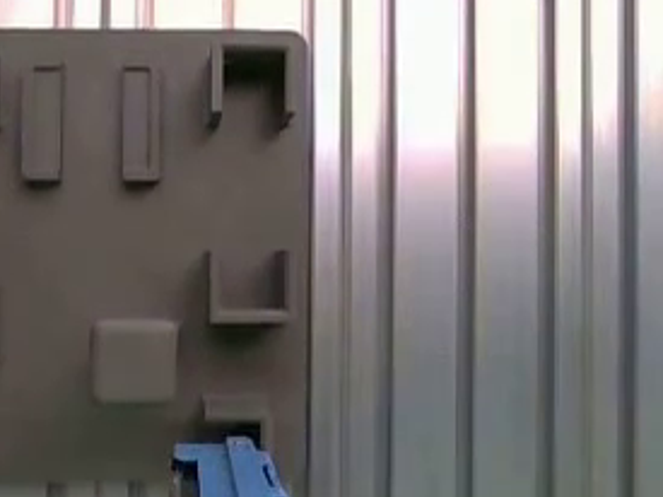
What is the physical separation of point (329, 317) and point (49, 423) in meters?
0.144

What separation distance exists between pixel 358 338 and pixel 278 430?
0.193ft

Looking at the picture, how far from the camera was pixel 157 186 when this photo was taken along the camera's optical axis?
447mm

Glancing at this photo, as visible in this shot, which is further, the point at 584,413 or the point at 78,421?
the point at 584,413

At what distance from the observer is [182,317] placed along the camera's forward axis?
448 mm

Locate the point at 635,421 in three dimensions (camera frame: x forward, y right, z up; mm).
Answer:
(490, 146, -84)

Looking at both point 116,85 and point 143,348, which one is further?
point 116,85

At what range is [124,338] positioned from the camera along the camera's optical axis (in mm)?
313

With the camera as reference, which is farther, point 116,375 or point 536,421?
point 536,421

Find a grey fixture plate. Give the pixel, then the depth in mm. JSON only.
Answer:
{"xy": [92, 249], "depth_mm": 441}

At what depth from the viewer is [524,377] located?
0.483 metres

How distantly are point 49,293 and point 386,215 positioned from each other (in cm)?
16.7

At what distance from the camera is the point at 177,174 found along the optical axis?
449 millimetres

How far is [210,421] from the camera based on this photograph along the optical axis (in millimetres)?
416

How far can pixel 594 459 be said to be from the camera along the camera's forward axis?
487 millimetres

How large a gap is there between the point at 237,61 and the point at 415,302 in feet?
0.475

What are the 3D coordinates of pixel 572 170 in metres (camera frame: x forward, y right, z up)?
(0.490, 0.116, 0.038)

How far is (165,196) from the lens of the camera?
44.7 centimetres
